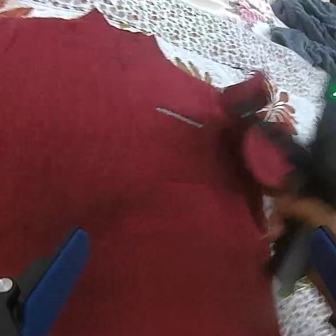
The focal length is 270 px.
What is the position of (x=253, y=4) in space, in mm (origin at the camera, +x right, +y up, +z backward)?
(270, 542, -743)

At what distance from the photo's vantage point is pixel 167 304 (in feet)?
0.91

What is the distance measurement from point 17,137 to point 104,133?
0.10 metres

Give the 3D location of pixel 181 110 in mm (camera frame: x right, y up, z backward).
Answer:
(19, 85, -396)

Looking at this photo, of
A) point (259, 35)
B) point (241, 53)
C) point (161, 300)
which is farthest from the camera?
point (259, 35)

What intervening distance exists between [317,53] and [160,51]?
0.70 meters

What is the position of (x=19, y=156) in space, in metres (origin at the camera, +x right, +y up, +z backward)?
(-0.153, 0.010, -0.247)

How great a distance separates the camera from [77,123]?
0.977 feet

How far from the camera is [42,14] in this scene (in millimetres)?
322

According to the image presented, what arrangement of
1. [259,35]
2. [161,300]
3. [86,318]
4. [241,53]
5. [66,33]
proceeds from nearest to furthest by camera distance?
[86,318], [161,300], [66,33], [241,53], [259,35]

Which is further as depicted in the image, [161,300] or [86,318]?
[161,300]

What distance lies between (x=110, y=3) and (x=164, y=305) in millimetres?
466

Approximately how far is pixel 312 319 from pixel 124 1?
68.8cm

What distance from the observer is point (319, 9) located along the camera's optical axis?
85.3 cm

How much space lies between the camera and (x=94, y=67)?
13.36 inches

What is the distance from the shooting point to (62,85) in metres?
0.30

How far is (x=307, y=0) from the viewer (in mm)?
844

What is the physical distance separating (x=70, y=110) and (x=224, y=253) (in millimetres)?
264

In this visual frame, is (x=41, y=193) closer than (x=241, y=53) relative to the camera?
Yes

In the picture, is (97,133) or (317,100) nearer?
(97,133)

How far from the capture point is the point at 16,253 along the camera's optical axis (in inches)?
8.52

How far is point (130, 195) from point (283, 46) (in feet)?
2.20

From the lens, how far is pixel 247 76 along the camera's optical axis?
540mm
